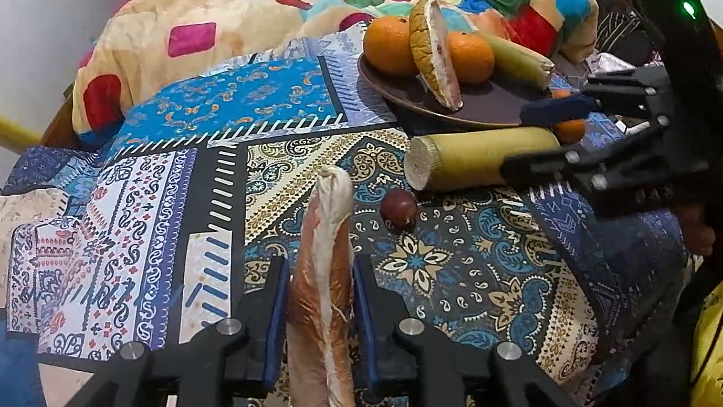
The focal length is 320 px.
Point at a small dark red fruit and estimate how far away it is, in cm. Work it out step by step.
Pixel: (398, 211)
Opposite edges: (396, 229), (401, 188)
Size in the image = √((401 - 396)² + (229 - 188)²) = 41 px
Physical size ≈ 2.3 cm
Distance = focal length × physical size / size in the image = 320 × 2.3 / 41 = 18.0 cm
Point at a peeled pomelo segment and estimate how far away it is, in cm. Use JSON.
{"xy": [427, 26], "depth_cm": 22.6}
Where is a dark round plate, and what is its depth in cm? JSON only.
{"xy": [494, 104], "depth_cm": 25.8}
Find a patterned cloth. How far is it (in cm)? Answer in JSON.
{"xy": [179, 28], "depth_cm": 51.7}
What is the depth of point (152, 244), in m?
0.168
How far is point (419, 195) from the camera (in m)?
0.190
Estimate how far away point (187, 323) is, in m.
0.135
